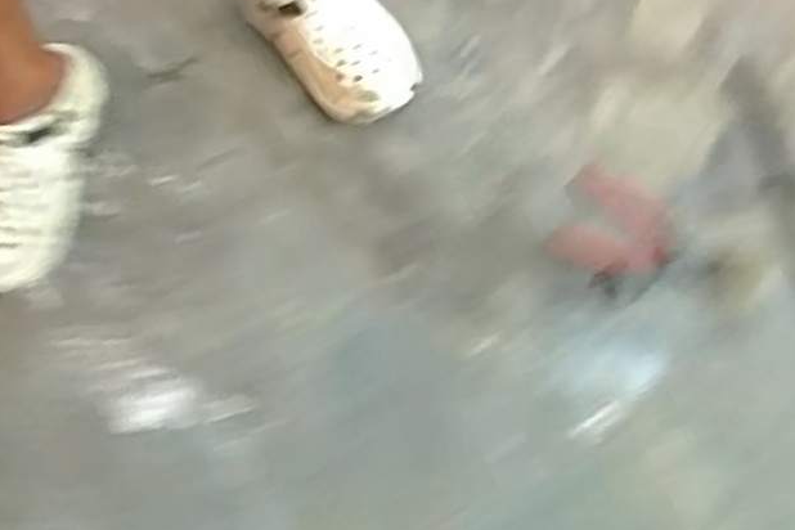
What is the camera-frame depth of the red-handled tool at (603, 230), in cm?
103.4
